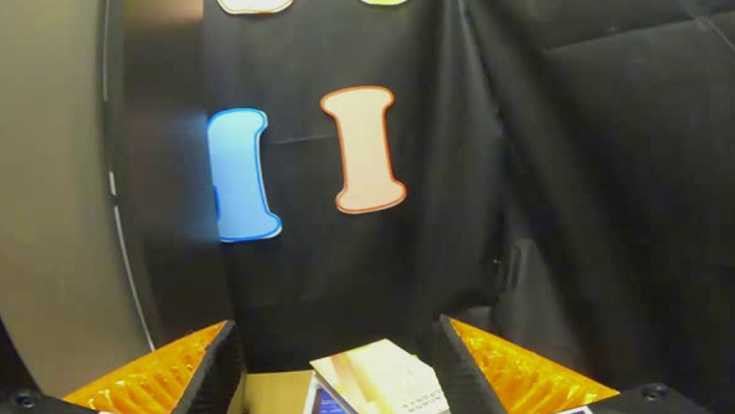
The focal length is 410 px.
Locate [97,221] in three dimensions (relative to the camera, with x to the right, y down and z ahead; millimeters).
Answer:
(-197, 18, 243)

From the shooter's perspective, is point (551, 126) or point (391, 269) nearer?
point (551, 126)

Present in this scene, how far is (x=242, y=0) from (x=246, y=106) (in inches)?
11.17

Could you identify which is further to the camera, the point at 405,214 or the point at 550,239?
the point at 405,214

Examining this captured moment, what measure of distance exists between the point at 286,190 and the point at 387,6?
0.568 m

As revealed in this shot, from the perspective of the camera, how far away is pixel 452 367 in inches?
5.06

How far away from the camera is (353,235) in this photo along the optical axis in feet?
2.933

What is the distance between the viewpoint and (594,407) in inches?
2.96

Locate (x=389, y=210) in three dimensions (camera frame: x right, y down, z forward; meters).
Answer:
(0.051, 0.011, 0.920)

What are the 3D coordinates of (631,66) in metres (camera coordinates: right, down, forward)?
(0.423, -0.231, 0.486)

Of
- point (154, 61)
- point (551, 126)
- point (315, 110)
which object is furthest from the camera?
point (315, 110)

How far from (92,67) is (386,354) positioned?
703 millimetres

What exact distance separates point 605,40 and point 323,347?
93.9 cm

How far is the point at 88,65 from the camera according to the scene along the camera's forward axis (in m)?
0.221

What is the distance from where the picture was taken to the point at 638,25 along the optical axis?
44.5 centimetres

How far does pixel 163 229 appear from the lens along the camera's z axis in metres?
0.331

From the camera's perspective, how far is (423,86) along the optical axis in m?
0.928

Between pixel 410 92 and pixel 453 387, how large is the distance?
2.868ft

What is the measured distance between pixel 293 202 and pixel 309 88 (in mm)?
281

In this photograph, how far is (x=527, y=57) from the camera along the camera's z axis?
73.3 centimetres

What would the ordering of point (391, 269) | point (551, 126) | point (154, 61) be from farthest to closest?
point (391, 269) → point (551, 126) → point (154, 61)

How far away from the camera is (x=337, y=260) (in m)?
0.887

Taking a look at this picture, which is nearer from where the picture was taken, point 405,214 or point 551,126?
point 551,126
